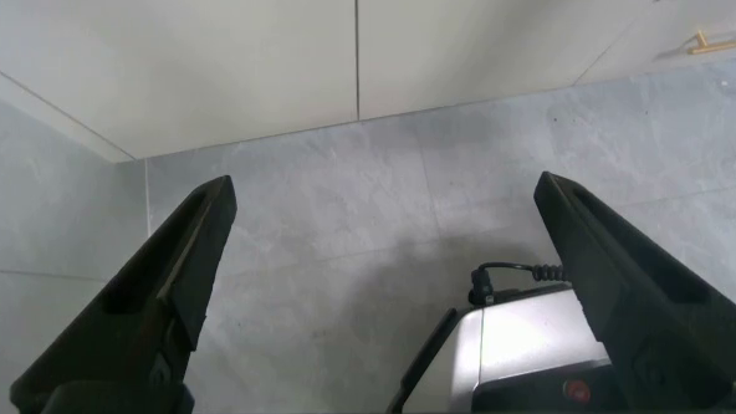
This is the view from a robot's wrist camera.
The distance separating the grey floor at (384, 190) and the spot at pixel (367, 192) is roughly 35 mm.
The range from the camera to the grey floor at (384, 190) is 815 mm.
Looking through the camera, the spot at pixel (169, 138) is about 635 mm away.
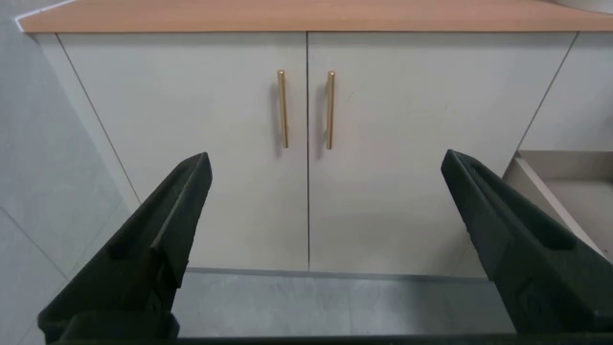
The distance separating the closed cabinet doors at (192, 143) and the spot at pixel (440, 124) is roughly 477 mm.
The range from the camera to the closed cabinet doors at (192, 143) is 618 mm.
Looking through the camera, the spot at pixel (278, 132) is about 597 mm away.
